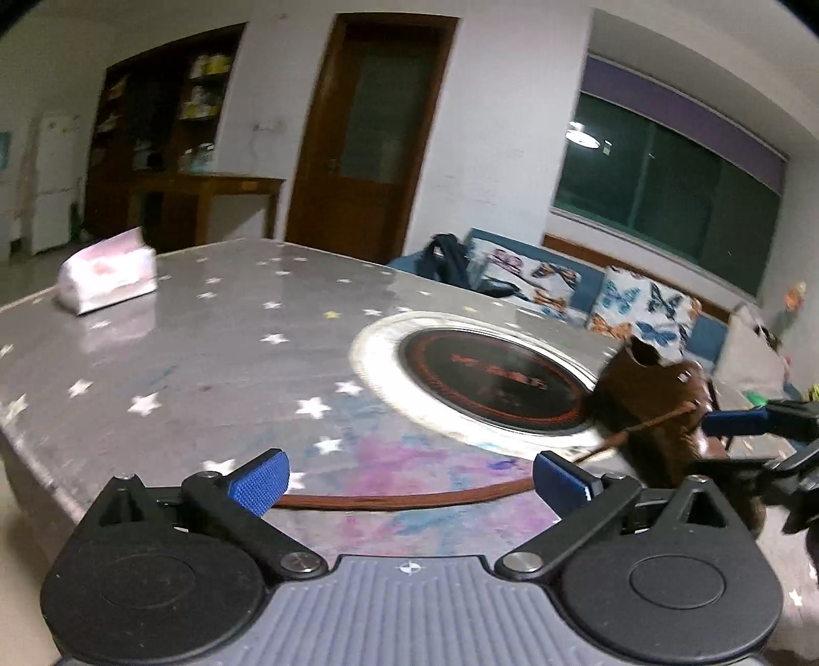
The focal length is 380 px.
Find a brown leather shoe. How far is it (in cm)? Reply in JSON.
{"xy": [635, 389], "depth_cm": 31.4}
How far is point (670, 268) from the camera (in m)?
2.264
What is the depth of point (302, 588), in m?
0.049
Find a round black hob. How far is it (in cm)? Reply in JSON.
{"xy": [496, 380], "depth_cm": 40.0}
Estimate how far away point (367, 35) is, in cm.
190.4
